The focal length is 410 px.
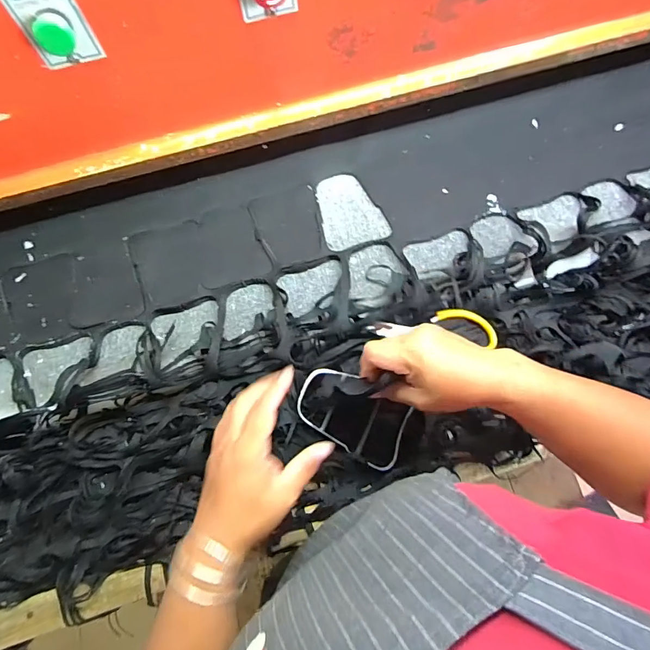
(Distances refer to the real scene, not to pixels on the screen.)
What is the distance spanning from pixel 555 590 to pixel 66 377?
51.6cm

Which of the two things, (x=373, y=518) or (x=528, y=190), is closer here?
(x=373, y=518)

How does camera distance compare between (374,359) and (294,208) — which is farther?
(294,208)

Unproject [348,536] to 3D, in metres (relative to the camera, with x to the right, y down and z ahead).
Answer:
(0.017, 0.155, 0.298)

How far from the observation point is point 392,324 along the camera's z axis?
544mm

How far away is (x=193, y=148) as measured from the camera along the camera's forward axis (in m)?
0.564

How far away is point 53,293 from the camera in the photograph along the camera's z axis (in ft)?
1.839

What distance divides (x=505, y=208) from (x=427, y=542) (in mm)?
489

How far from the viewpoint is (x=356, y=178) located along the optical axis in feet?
2.021

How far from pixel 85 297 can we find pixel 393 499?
48.5 centimetres

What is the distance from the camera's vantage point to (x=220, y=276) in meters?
0.564

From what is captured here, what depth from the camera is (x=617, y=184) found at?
599mm

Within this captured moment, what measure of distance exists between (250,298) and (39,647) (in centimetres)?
153.2

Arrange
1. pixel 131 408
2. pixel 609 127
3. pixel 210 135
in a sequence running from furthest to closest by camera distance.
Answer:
1. pixel 609 127
2. pixel 210 135
3. pixel 131 408

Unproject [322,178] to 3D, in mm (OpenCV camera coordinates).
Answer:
(-5, -221, 612)

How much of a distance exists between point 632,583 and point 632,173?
0.619m

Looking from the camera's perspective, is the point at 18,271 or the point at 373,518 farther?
the point at 18,271

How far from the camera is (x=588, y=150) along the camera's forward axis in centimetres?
61.2

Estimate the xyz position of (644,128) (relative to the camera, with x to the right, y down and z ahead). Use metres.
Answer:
(0.482, -0.298, 0.619)

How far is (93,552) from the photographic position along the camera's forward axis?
1.436 feet

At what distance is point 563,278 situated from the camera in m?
0.525

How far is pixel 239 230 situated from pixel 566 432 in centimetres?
46.6

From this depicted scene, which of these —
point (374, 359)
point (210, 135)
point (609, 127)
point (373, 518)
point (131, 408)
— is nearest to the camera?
point (373, 518)
